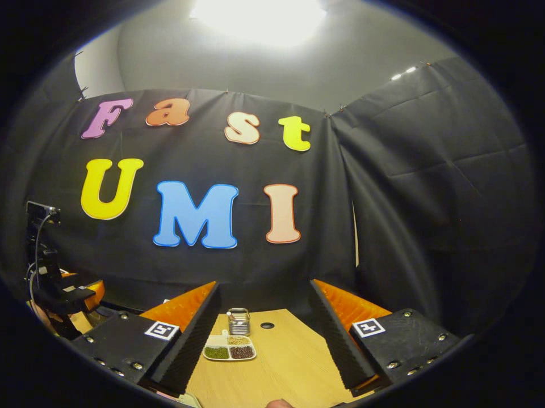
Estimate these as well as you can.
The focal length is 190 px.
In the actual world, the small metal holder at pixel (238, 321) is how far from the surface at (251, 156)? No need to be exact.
Roughly 31 inches
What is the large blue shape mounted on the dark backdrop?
The letter M
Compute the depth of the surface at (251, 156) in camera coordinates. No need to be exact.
Roughly 32 inches
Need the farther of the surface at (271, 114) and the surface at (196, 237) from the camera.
The surface at (271, 114)
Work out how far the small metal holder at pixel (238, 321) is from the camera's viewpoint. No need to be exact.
Roughly 20 inches
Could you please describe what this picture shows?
The picture shows a fisheye view past two black and orange gripper jaws towards a wooden table bearing a white divided tray and a small container, with colourful letters spelling "Fast UMI" on a black backdrop behind it.
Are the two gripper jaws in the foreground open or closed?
The gripper jaws are open.
